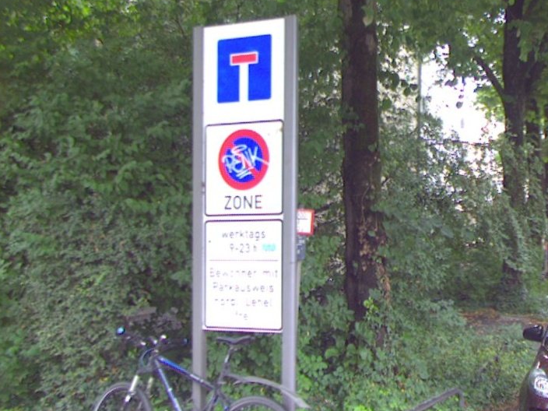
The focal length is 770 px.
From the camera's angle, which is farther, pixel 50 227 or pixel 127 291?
pixel 50 227

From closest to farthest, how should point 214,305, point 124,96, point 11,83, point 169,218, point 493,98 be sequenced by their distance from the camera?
point 214,305, point 493,98, point 169,218, point 124,96, point 11,83

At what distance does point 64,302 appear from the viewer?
6.31 m

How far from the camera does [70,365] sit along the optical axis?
6.50m

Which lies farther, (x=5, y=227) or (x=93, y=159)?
(x=5, y=227)

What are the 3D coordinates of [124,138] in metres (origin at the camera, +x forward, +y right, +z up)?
(6.79, -1.24, 0.54)

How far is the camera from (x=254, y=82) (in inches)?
197

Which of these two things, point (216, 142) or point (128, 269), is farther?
point (128, 269)

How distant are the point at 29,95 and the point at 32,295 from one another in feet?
5.30

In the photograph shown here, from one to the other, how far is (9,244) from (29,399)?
55.6 inches

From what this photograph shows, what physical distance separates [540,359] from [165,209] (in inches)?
125

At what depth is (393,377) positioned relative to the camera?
22.3ft

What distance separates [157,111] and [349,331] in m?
2.66

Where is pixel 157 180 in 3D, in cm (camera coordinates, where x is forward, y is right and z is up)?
(660, -95, 18)

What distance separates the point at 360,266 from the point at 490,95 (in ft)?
7.91

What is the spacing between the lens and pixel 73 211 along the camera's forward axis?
623 centimetres

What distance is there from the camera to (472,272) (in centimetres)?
1899

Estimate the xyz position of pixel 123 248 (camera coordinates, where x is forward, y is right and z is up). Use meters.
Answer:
(5.90, -1.10, -0.32)

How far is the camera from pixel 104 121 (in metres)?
6.46

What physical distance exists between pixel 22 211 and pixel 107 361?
136 centimetres

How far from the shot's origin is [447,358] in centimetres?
849

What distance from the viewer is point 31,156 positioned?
7.01m

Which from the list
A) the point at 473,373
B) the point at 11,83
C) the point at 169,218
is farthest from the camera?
the point at 11,83
